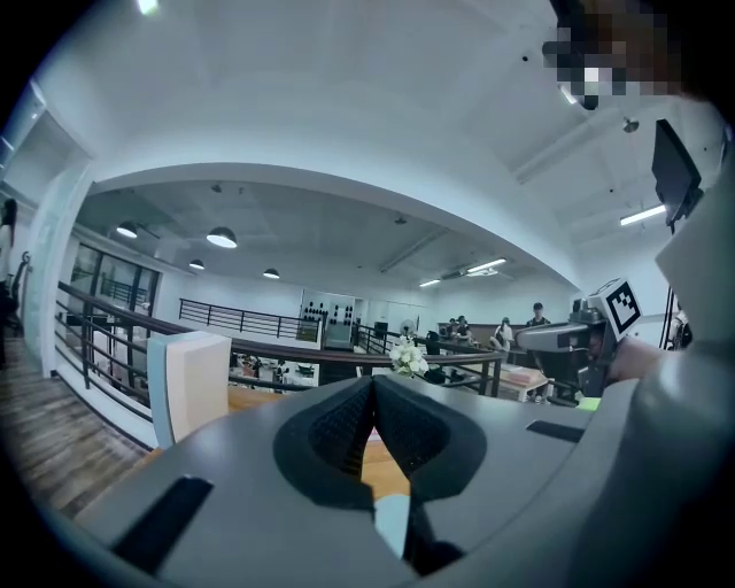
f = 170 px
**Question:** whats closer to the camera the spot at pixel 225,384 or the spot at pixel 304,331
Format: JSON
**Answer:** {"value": "spot at pixel 225,384"}

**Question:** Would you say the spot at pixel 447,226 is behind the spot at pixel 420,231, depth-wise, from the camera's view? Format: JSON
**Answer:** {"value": false}

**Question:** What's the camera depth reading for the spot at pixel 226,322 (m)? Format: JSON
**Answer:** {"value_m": 4.93}

